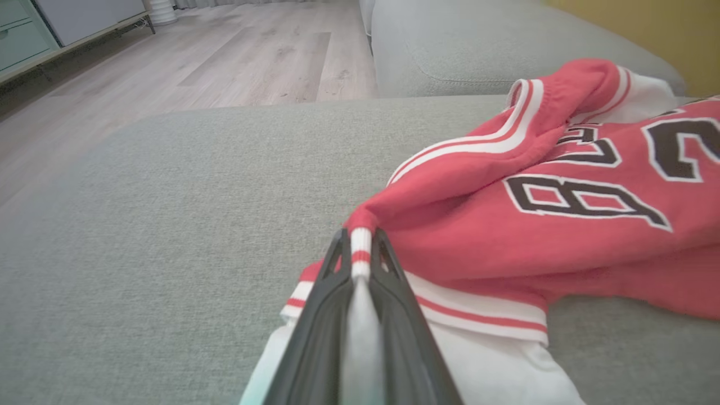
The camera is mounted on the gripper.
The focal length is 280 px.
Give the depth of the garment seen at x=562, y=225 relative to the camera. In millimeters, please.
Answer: 126
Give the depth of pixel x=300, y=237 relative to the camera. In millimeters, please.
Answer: 176
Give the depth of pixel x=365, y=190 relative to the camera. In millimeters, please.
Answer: 202
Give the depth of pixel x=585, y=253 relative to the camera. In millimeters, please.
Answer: 117
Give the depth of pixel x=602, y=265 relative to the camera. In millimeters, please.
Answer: 118
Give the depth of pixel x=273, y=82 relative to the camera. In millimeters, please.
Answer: 1340
